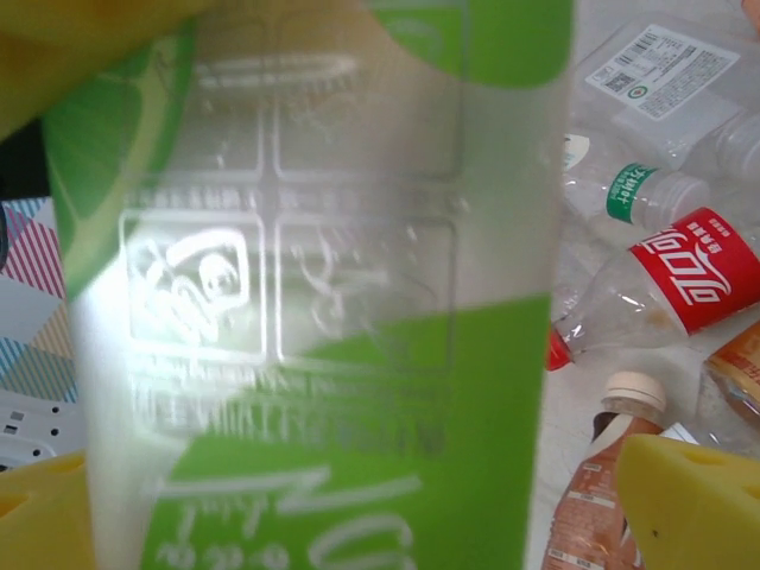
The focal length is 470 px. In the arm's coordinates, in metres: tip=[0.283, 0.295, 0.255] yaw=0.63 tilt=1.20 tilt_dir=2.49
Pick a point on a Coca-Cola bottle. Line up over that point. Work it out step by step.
Coca-Cola bottle: at (677, 279)
Going straight down, the gripper lands at: (618, 560)
Gap right in the picture ≈ 0.070 m
Gap up in the picture ≈ 0.127 m
Picture right, in the arm's axes = (cos(yaw), sin(yaw)) = (cos(0.63), sin(0.63)) = (0.808, 0.589)
Picture up, in the arm's axes = (-sin(yaw), cos(yaw)) = (-0.589, 0.808)
Move = gap right × picture right + gap up × picture up = 0.070 × (0.808, 0.589) + 0.127 × (-0.589, 0.808) = (-0.018, 0.144) m
New position = tip + move = (0.283, 0.295) + (-0.018, 0.144) = (0.265, 0.439) m
Length of the move = √((-0.018)² + 0.144²) = 0.145 m
Lined up already (within 0.02 m)? 0.145 ≥ 0.02, so no
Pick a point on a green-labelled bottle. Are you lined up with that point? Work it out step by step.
Green-labelled bottle: at (346, 298)
Going straight down, the gripper lands at: (618, 560)
Gap right in the picture ≈ 0.029 m (measured parallel to the ground, though from here the point appears left of the landing spot)
Gap up in the picture ≈ 0.001 m
Picture right, in the arm's axes = (cos(yaw), sin(yaw)) = (cos(0.63), sin(0.63)) = (0.808, 0.589)
Picture up, in the arm's axes = (-sin(yaw), cos(yaw)) = (-0.589, 0.808)
Move = gap right × picture right + gap up × picture up = 0.029 × (0.808, 0.589) + 0.001 × (-0.589, 0.808) = (0.023, 0.018) m
New position = tip + move = (0.283, 0.295) + (0.023, 0.018) = (0.306, 0.313) m
Length of the move = √(0.023² + 0.018²) = 0.029 m
Lined up (within 0.02 m)? 0.029 ≥ 0.02, so no
